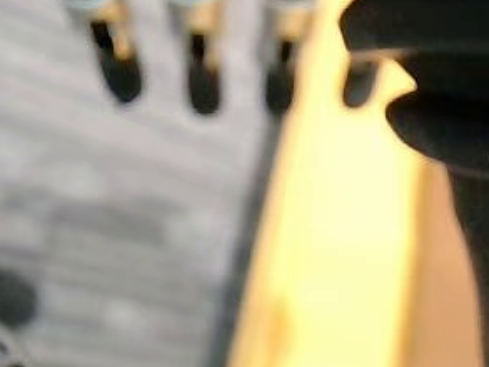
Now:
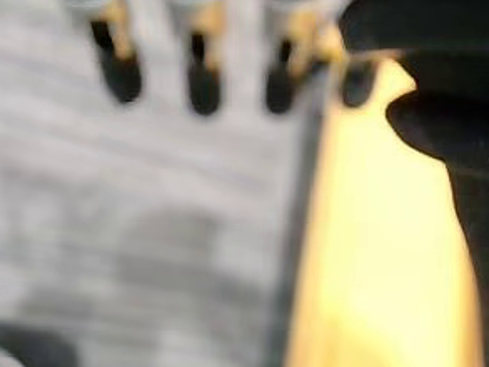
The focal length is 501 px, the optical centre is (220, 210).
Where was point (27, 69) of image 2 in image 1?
[0, 10]
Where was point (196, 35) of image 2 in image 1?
on the gripper
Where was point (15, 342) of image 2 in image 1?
out of view
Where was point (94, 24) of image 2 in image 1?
on the gripper
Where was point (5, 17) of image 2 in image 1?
out of view
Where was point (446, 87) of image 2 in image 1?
on the gripper
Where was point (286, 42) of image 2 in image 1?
on the gripper
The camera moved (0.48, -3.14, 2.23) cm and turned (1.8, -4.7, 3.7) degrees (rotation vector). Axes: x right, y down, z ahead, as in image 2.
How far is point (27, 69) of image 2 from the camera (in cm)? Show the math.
Same point in image 1: (0, 10)
Lens distortion: small
Corrected for the turn = (0, 10) rotated by (-1.8, 4.7, -3.7) degrees = (38, 47)
Disparity in y = 47 - 69 = -22 px
Pixels from centre = 47 - 210 = -163 px
Depth = (focal length * move down - pixels from centre * move ahead) / disparity = (501 * (-3.14) - (-163) * 2.23) / (-22) = (-1573.14 - (-363.49)) / (-22) = -1209.65 / (-22) = 55.0 cm
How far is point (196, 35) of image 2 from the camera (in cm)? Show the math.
Same point in image 1: it moves with the camera, so can't triangulate
Estimated depth ≈ 15.8 cm
